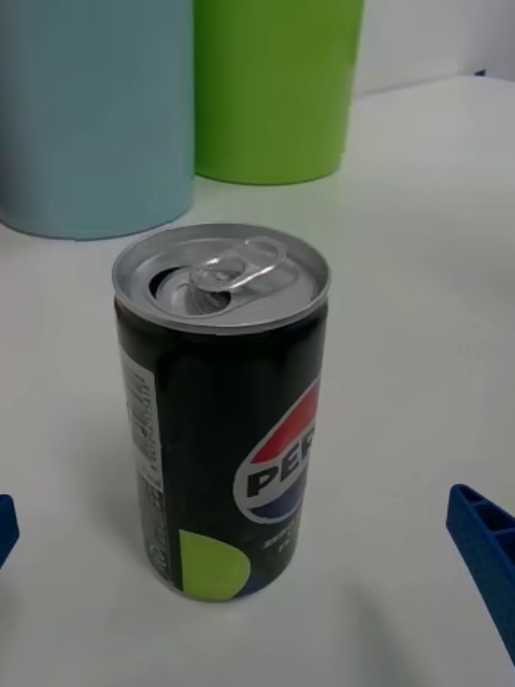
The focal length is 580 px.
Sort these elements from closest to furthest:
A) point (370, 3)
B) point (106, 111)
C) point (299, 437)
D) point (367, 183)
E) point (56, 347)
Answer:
1. point (299, 437)
2. point (56, 347)
3. point (106, 111)
4. point (367, 183)
5. point (370, 3)

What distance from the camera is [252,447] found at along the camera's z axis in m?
0.140

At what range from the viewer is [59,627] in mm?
168

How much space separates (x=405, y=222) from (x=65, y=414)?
283 millimetres

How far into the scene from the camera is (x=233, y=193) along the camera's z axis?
0.457m

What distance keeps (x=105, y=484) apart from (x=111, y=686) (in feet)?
0.240

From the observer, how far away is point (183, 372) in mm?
126

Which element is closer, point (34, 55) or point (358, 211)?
point (34, 55)

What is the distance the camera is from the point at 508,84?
816mm

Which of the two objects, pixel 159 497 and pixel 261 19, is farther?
pixel 261 19

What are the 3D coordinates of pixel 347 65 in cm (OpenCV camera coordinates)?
(7.0, -21.7, 45.1)

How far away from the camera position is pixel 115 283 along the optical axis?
13.1 cm

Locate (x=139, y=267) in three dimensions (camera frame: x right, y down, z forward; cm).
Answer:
(-2.9, -1.9, 14.1)

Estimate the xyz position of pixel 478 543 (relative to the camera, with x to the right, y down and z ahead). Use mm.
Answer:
(50, 45, 132)

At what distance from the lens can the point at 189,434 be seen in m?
0.137

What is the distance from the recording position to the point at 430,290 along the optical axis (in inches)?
13.36

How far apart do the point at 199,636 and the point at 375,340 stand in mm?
173

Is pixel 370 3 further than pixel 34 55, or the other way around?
pixel 370 3

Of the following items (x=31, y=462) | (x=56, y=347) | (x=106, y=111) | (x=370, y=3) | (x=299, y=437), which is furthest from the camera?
(x=370, y=3)

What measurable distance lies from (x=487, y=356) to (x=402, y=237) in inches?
5.45

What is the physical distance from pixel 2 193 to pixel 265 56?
208mm

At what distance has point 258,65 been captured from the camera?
1.366 ft

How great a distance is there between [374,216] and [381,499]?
265 mm
